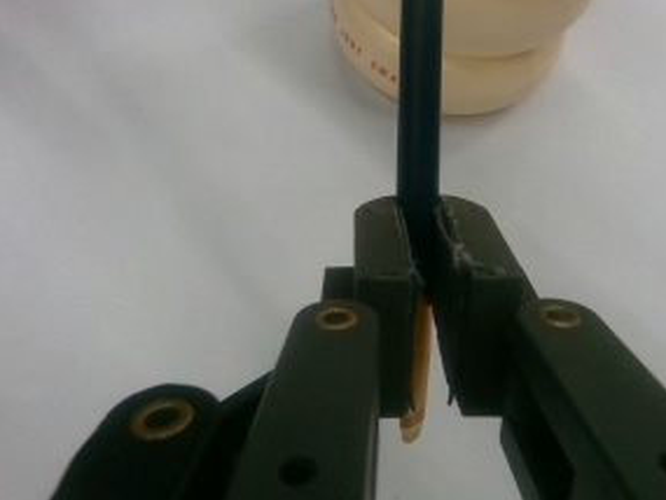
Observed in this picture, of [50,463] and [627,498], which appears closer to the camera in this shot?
[627,498]

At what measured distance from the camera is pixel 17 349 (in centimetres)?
17.1

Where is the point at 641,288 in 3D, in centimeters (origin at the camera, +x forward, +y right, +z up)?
(18.6, 11.9, -1.5)

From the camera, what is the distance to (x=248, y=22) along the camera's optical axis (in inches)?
9.34

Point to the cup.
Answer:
(463, 47)

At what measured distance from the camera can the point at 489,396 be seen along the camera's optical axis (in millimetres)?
81

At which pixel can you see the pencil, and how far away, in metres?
[421,106], 0.103 metres

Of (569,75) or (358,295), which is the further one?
(569,75)

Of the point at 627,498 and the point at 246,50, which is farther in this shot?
the point at 246,50

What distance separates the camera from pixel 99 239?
0.618 ft

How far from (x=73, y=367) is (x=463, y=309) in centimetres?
13.9

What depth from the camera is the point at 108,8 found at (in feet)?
0.778

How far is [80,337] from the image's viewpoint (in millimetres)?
173

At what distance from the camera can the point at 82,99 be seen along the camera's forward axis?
215mm

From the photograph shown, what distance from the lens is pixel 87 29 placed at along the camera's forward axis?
0.758 ft

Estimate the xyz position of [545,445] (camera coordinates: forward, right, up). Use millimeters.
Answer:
(66, 29, -27)

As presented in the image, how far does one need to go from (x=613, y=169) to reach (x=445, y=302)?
164mm

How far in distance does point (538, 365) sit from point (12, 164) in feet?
0.673

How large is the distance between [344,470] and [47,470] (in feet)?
0.472
